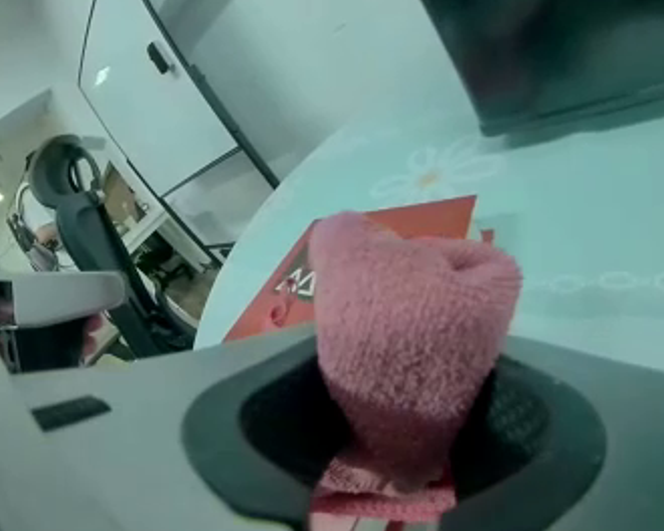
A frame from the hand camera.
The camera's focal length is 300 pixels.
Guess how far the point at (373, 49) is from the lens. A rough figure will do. 77 centimetres
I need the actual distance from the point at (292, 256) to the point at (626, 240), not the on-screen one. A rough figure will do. 24 centimetres
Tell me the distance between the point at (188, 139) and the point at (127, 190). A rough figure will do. 198 centimetres
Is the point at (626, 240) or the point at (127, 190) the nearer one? The point at (626, 240)
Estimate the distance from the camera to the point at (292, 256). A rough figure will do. 27 centimetres
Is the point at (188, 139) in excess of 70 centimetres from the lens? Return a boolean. True
